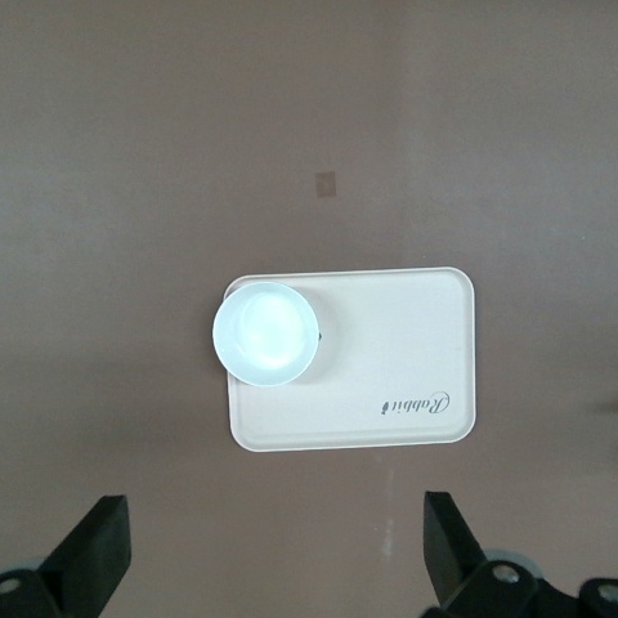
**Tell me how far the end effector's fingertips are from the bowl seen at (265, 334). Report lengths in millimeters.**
~437mm

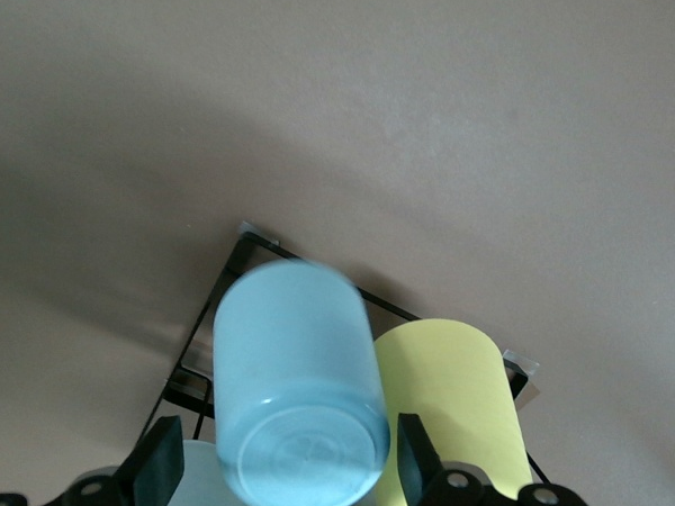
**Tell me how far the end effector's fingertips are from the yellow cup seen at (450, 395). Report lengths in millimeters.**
~65mm

